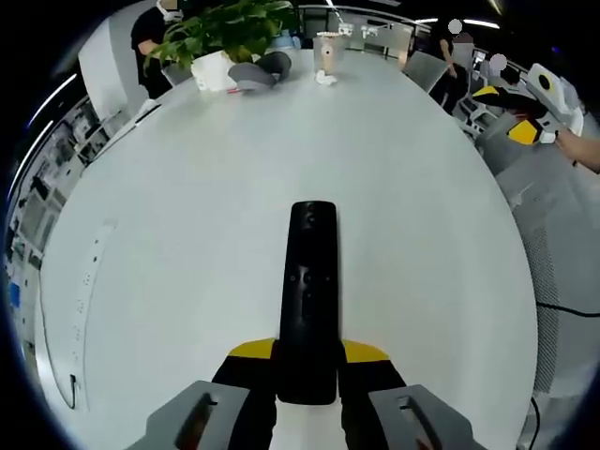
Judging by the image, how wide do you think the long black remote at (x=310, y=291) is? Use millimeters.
around 33 mm
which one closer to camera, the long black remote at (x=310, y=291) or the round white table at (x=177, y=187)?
the long black remote
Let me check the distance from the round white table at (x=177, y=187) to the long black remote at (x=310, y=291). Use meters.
around 0.203 m
